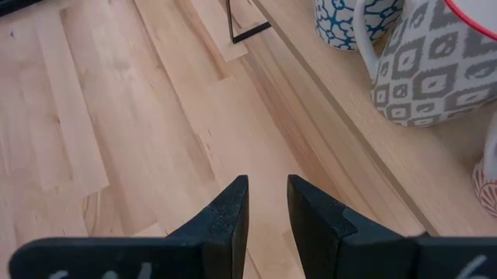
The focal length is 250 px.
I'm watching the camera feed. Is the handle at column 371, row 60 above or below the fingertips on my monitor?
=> above
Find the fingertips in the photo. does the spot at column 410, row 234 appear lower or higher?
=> lower
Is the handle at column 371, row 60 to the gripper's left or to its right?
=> right
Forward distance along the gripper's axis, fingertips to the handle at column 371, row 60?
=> 4.1in
